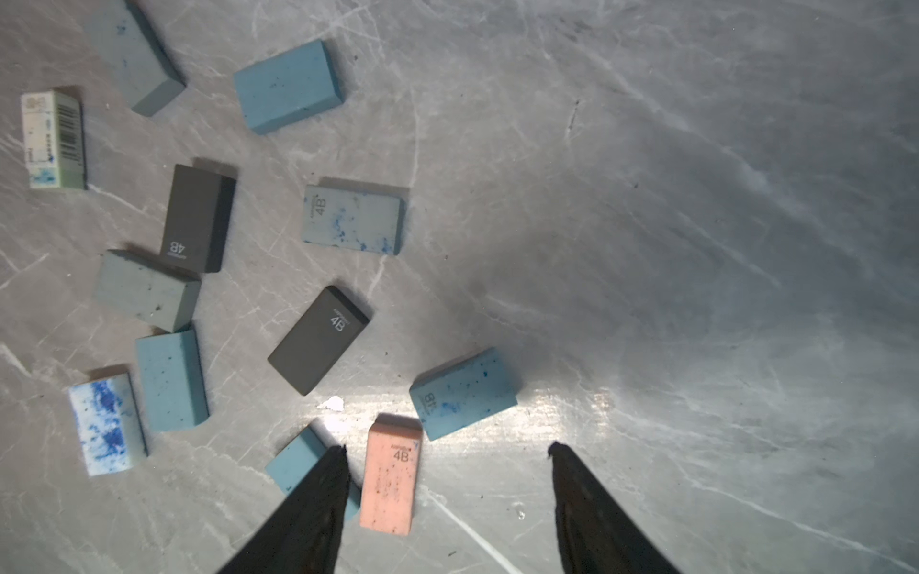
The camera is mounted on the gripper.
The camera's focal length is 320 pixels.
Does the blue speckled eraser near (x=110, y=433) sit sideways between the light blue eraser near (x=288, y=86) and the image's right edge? no
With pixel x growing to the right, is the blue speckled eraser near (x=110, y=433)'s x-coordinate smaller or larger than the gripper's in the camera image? smaller
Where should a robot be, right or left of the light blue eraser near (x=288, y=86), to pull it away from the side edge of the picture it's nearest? right
